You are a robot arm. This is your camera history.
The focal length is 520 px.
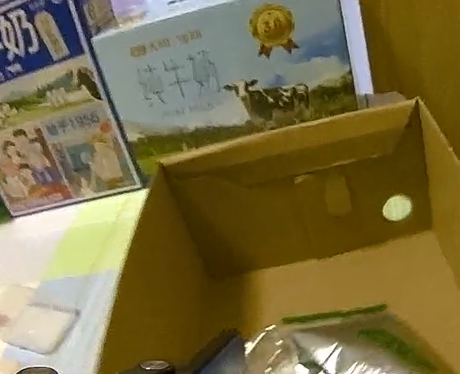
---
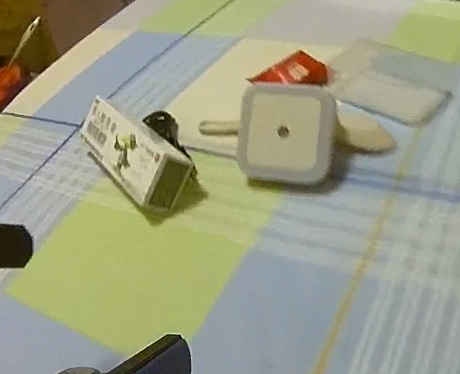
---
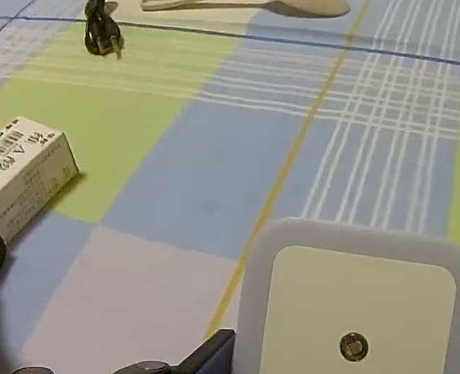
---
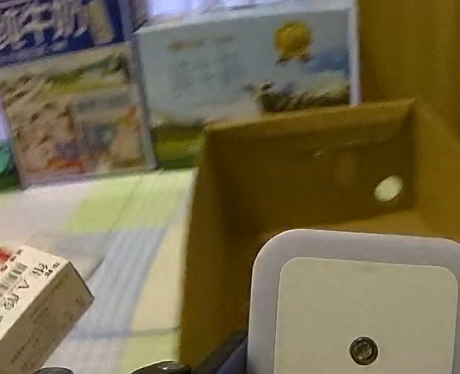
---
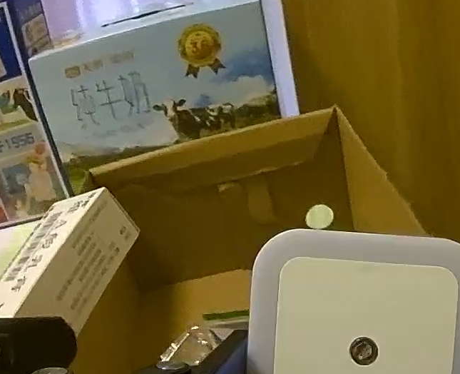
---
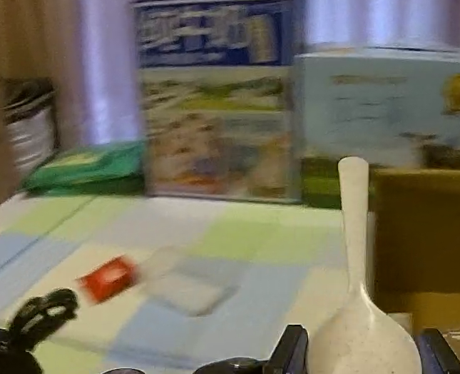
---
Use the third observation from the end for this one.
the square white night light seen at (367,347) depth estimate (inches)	5
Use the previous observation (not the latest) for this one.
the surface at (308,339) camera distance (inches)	5
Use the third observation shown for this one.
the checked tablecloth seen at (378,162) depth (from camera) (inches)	9
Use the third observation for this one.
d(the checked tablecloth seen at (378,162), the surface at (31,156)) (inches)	6
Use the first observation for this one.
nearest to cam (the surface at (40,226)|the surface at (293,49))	surface at (293,49)
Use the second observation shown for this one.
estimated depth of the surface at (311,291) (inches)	11
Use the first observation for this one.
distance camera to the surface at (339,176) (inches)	16
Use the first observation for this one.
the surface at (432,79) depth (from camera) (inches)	27
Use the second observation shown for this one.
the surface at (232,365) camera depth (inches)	10
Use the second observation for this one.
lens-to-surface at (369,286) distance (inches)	11
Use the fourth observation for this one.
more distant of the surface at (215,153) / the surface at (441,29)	surface at (441,29)
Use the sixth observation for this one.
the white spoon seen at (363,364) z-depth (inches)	5
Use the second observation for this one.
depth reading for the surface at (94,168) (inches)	17
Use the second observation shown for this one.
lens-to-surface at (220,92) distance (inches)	18
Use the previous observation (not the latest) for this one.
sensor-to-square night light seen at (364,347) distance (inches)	5
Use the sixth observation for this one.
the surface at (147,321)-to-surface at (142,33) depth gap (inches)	7
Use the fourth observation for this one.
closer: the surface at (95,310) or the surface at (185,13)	surface at (95,310)
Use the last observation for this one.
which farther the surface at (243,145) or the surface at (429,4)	surface at (429,4)
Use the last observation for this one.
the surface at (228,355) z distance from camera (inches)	18
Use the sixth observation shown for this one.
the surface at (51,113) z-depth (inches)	70
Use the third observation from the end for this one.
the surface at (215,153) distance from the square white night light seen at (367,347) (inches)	16
